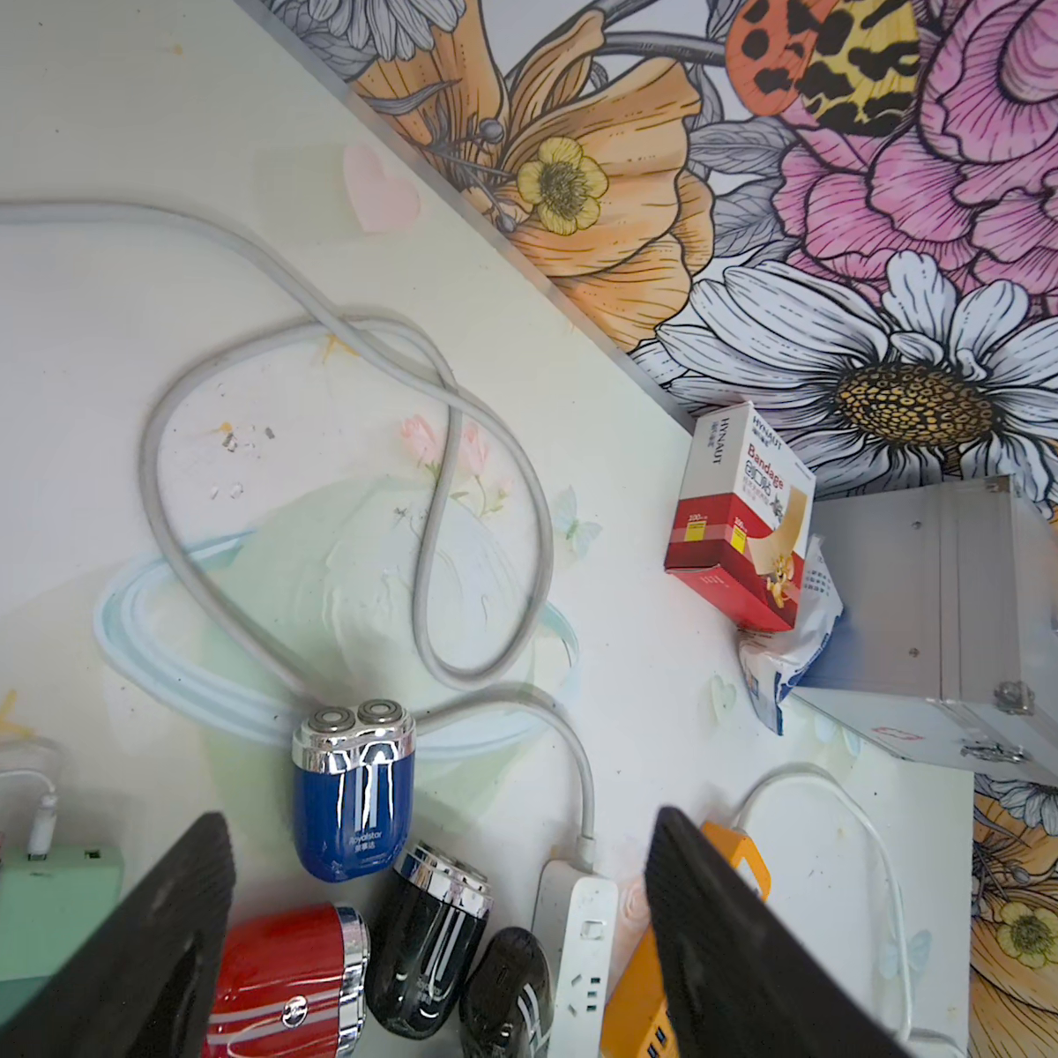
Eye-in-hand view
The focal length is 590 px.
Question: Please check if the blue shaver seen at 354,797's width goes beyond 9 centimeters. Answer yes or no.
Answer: no

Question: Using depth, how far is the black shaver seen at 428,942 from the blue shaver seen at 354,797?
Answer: roughly 8.1 centimeters

